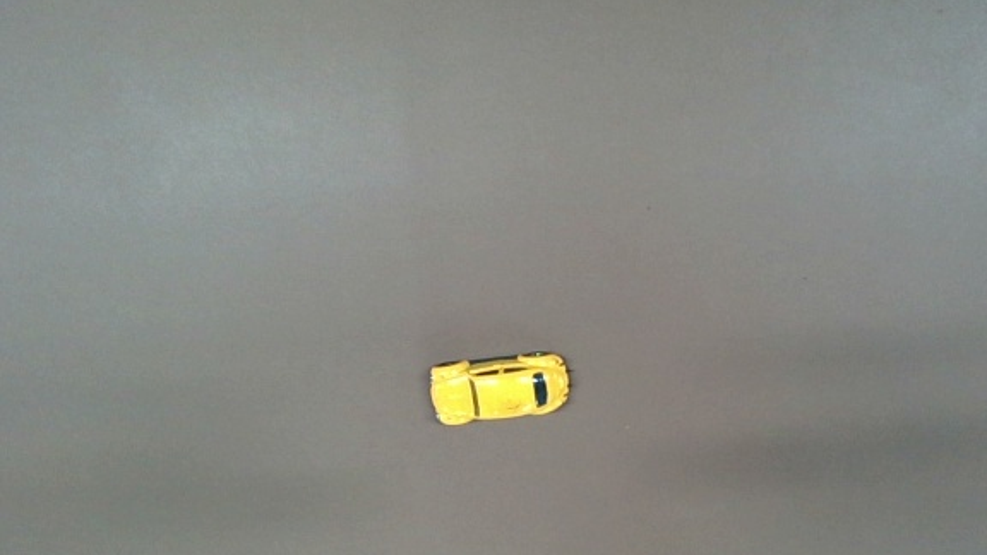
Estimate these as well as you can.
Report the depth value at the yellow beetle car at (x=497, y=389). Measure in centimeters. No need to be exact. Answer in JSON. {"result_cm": 50}
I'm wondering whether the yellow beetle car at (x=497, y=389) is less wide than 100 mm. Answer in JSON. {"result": true}
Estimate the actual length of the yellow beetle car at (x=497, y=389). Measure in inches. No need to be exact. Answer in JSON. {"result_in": 4}
